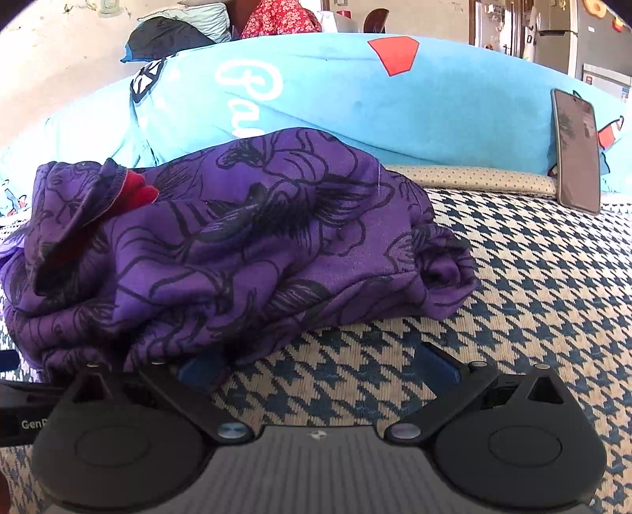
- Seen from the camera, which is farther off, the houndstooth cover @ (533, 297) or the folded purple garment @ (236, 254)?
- the houndstooth cover
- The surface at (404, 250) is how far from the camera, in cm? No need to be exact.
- 14 cm
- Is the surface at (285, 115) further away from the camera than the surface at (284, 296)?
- yes
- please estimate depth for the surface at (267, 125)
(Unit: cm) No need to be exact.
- 31 cm
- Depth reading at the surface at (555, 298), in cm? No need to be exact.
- 17 cm
